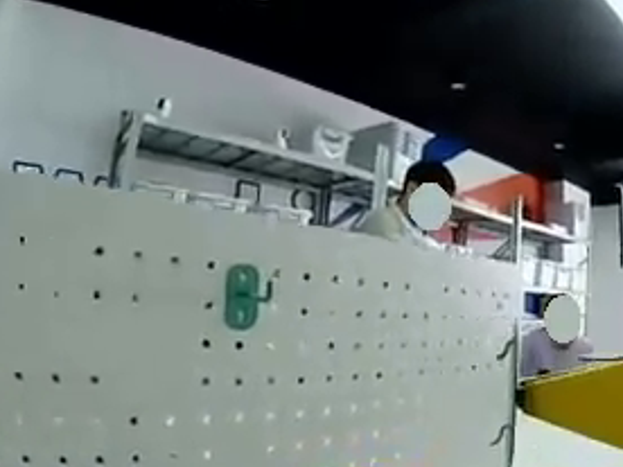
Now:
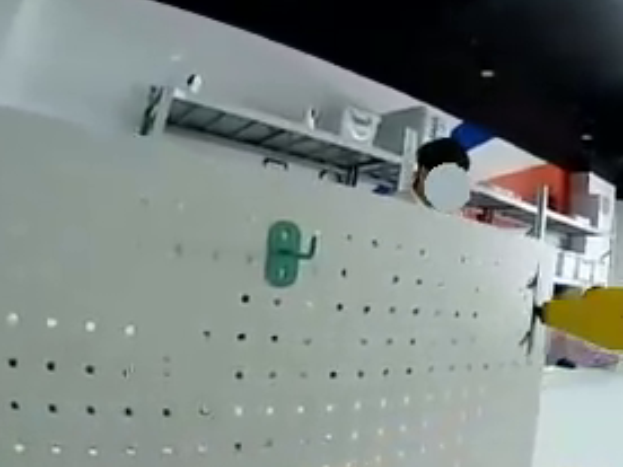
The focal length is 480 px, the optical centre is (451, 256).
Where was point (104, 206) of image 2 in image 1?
[63, 258]
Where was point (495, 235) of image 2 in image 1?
[462, 261]
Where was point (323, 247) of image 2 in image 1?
[281, 288]
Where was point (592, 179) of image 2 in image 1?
[566, 187]
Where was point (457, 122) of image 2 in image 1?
[428, 136]
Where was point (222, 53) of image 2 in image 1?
[192, 74]
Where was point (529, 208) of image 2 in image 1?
[504, 220]
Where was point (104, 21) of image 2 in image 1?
[75, 45]
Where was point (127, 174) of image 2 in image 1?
[83, 225]
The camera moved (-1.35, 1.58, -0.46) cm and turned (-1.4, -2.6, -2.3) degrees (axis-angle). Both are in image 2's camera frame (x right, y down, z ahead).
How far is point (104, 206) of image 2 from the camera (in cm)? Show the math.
Match in image 1: (63, 258)
Lens distortion: too large to triangulate
Depth ≈ 22.1 cm
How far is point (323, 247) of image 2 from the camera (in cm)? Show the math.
Match in image 1: (281, 288)
Lens distortion: too large to triangulate
Depth ≈ 33.4 cm
